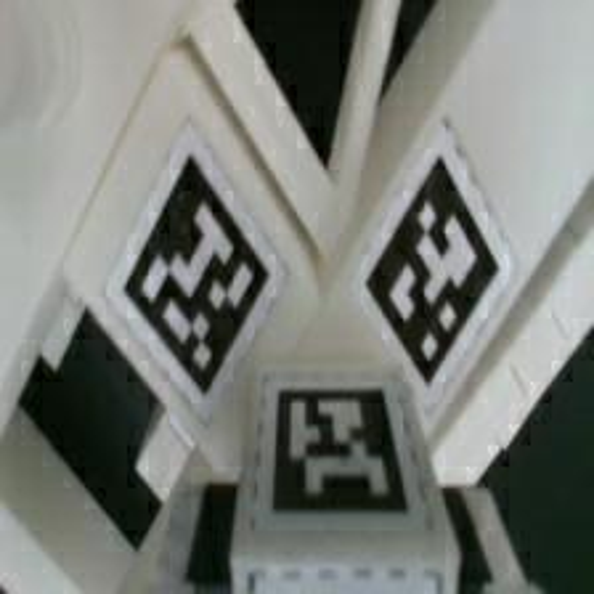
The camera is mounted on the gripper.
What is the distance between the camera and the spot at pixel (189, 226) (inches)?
3 inches

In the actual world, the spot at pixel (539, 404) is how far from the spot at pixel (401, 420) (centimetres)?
17 centimetres

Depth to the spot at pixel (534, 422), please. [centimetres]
21 centimetres

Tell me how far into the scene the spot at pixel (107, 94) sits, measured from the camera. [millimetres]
74 millimetres

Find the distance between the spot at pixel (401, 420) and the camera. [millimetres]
73 millimetres

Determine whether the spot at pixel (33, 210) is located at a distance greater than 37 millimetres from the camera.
yes

